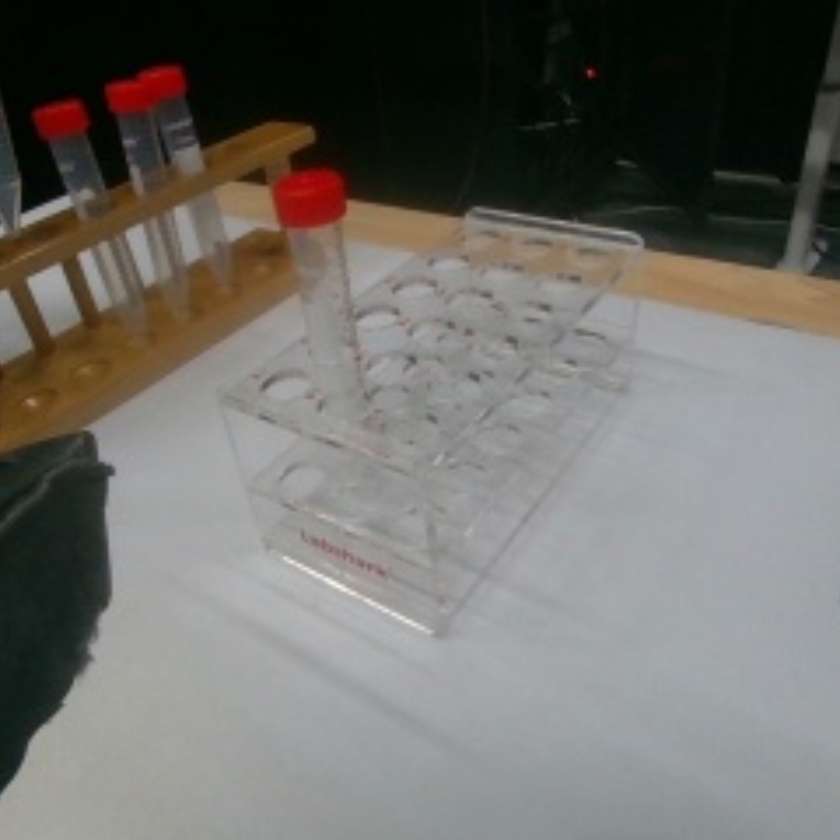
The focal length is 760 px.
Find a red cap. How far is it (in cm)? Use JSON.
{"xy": [309, 190], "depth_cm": 21.8}
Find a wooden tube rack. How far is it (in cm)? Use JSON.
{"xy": [19, 400], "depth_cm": 35.7}
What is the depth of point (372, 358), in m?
0.252
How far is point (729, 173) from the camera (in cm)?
206.6
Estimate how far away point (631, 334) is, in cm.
32.0
